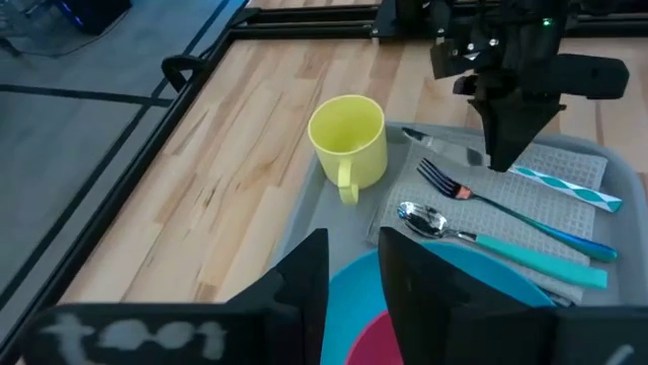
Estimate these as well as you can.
Question: How much further along its pointing direction must the tool tip go to reach the level of the grey cloth near (577, 161)?
[a] 46.3 centimetres [b] 24.1 centimetres
Answer: [b]

Question: How far must you still advance to be level with the knife near (548, 181)?
[a] 12.9 centimetres [b] 23.1 centimetres
Answer: [b]

Question: Where is the fork near (476, 195) left-right relative to the gripper fingers, and how far?
[a] left: 15.6 centimetres [b] right: 15.6 centimetres
Answer: [b]

Question: Report the depth value at the teal-handled spoon near (477, 239).
[a] 73.2 centimetres [b] 33.7 centimetres
Answer: [b]

Question: How far ahead, along the approach direction, is the fork near (476, 195) from the gripper fingers?
[a] 24.3 centimetres [b] 14.0 centimetres [c] 8.0 centimetres
Answer: [a]

